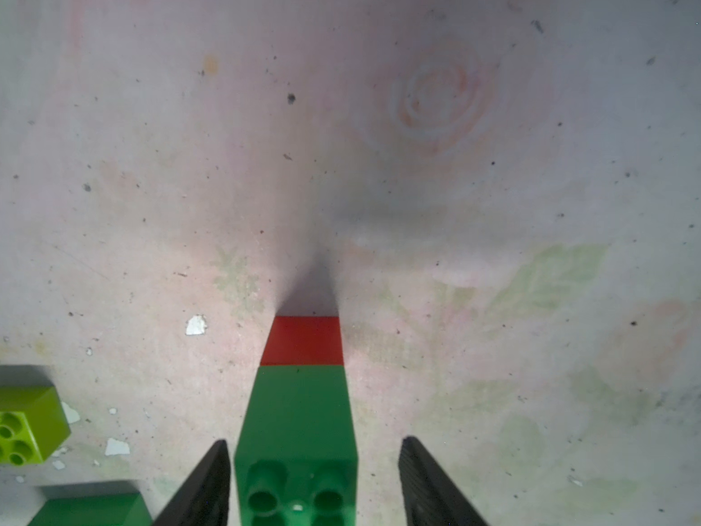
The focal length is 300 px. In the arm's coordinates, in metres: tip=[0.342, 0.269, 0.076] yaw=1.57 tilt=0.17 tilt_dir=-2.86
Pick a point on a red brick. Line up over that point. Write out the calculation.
Red brick: pixel (303, 340)
Spot straight below the gripper: (311, 449)
Gap right in the image ≈ -0.005 m
Gap up in the image ≈ 0.015 m
Image right, in the arm's axes = (cos(yaw), sin(yaw)) = (cos(1.57), sin(1.57)) = (0.001, 1.000)
Image up, in the arm's axes = (-sin(yaw), cos(yaw)) = (-1.000, 0.001)
Move = gap right × image right + gap up × image up = -0.005 × (0.001, 1.000) + 0.015 × (-1.000, 0.001) = (-0.015, -0.005) m
Target = tip + move = (0.342, 0.269) + (-0.015, -0.005) = (0.327, 0.264) m
Length of the move = √((-0.015)² + (-0.005)²) = 0.016 m
Lined up already (within 0.02 m)? 0.016 < 0.02, so yes
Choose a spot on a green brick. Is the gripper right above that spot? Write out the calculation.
Green brick: pixel (296, 418)
Spot straight below the gripper: (311, 449)
Gap right in the image ≈ -0.004 m
Gap up in the image ≈ 0.014 m
Image right, in the arm's axes = (cos(yaw), sin(yaw)) = (cos(1.57), sin(1.57)) = (0.001, 1.000)
Image up, in the arm's axes = (-sin(yaw), cos(yaw)) = (-1.000, 0.001)
Move = gap right × image right + gap up × image up = -0.004 × (0.001, 1.000) + 0.014 × (-1.000, 0.001) = (-0.014, -0.004) m
Target = tip + move = (0.342, 0.269) + (-0.014, -0.004) = (0.328, 0.265) m
Length of the move = √((-0.014)² + (-0.004)²) = 0.015 m
Lined up (within 0.02 m)? 0.015 < 0.02, so yes
